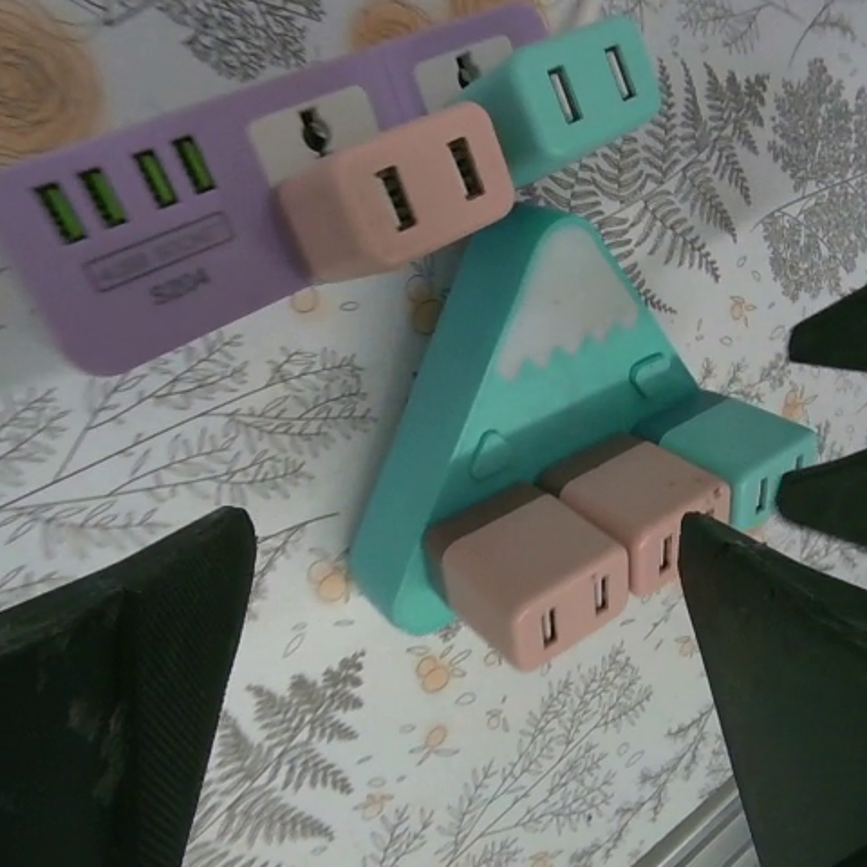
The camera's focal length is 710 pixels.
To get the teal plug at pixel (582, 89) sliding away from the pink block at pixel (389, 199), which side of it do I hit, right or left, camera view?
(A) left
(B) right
(A) left
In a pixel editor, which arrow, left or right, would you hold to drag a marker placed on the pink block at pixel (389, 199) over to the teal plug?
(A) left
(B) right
(B) right
